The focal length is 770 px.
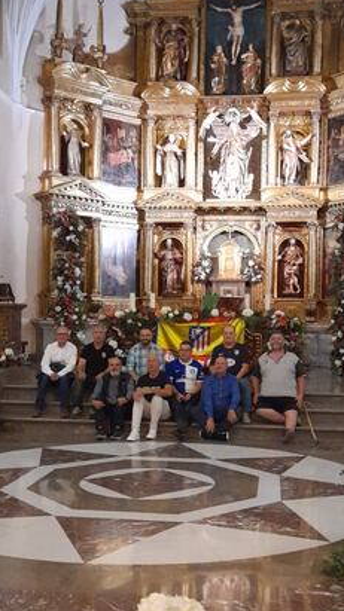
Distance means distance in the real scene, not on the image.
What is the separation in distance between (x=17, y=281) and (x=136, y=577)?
13.4 meters

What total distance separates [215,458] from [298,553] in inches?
128

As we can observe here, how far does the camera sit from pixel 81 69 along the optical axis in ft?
59.2

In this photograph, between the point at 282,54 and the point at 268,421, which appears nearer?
the point at 268,421

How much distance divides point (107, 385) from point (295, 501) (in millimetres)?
3792

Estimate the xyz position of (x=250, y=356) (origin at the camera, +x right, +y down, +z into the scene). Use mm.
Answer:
(1122, 721, 10848)

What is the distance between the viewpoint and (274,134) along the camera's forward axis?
18579mm

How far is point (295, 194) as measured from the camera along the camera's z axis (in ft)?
59.4

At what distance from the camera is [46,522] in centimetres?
560

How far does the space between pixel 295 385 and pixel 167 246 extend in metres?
9.77

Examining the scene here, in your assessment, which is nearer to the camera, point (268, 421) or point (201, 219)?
point (268, 421)

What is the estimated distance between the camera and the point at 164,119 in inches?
754

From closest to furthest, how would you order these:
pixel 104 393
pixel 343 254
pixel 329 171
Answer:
1. pixel 104 393
2. pixel 343 254
3. pixel 329 171

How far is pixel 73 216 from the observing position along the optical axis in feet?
51.6

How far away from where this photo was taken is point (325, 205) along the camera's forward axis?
18088mm

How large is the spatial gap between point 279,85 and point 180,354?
10720mm

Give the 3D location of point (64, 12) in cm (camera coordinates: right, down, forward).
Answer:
(-253, -694, 1859)

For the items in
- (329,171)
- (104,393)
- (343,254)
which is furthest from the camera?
(329,171)

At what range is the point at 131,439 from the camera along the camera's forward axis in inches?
362

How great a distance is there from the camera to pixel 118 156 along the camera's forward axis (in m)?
18.9

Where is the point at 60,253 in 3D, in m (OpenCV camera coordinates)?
(-2.21, -1.02, 15.30)

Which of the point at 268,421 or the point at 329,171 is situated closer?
the point at 268,421

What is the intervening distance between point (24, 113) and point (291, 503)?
13.7m
